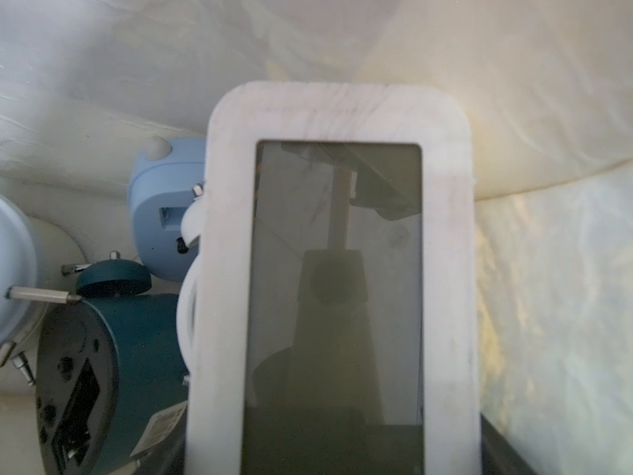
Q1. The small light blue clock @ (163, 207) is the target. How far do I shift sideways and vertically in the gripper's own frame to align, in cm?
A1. Left: 8.8 cm / up: 3.0 cm.

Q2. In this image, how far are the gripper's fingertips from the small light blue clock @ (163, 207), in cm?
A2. About 12.7 cm.

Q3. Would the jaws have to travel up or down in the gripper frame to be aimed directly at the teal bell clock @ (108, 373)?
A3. Down.

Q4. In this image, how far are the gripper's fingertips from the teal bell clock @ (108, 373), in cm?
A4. About 10.6 cm.

